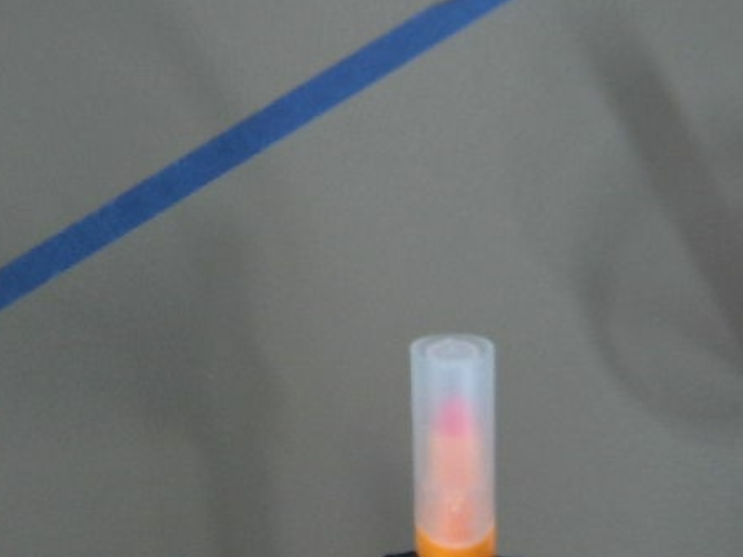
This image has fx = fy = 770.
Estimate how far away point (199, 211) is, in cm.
22.1
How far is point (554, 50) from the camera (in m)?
0.224
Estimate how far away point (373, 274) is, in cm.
22.7
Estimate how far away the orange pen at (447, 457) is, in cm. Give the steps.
Actual span ≈ 1.5 cm
Edge pixels: (415, 457), (493, 457)
Apparent span = 493 - 415 = 78 px
Distance = focal length × actual span / apparent span = 770 × 1.5 / 78 = 14.8 cm
